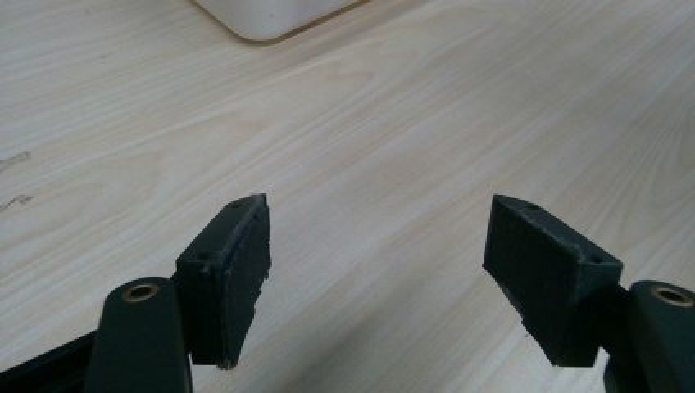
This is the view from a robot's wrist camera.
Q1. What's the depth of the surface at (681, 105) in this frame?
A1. About 0.239 meters.

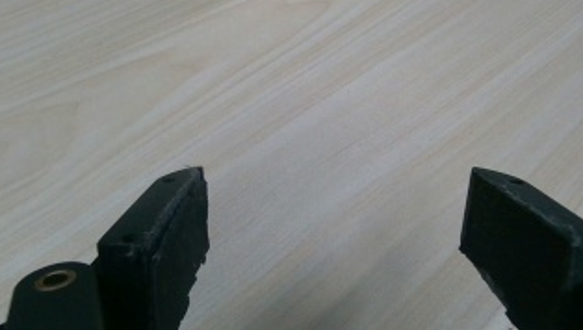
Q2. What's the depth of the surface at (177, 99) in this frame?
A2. About 0.177 meters.

